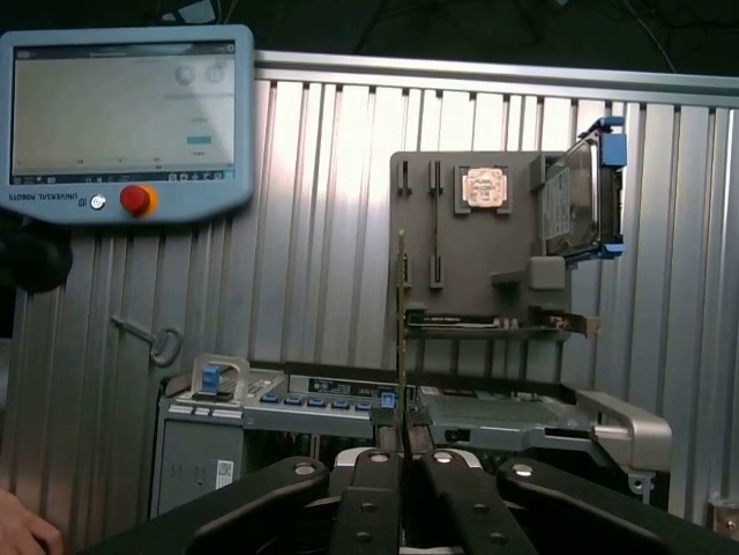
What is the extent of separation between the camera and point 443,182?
20.14 inches

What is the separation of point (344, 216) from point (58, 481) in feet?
1.53

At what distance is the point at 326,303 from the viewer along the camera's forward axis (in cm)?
53.4

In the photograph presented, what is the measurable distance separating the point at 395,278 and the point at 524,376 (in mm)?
189

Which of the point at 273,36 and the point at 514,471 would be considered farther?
the point at 273,36

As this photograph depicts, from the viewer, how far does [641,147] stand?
533 millimetres

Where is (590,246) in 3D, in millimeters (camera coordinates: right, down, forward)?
(192, -31, 391)

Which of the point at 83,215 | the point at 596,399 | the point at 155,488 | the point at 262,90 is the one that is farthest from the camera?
the point at 262,90

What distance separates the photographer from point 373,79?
54.6 centimetres

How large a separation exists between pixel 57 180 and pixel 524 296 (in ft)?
1.81

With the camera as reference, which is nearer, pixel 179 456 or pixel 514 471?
pixel 514 471

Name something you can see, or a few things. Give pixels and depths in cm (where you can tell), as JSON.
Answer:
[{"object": "grey holder", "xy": [462, 266], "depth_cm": 52.3}, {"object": "teach pendant", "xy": [117, 116], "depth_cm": 52.1}, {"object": "key", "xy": [151, 338], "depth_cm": 53.9}, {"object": "open computer case", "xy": [462, 409], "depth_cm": 41.8}, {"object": "ram", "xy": [401, 335]}]

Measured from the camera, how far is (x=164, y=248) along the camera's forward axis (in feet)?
1.79

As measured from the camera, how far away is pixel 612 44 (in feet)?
4.47

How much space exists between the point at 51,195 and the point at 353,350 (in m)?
0.39

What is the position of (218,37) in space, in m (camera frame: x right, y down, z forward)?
(-0.172, -0.283, 0.520)

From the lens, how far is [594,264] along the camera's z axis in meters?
0.53

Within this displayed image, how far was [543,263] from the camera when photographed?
38.7cm
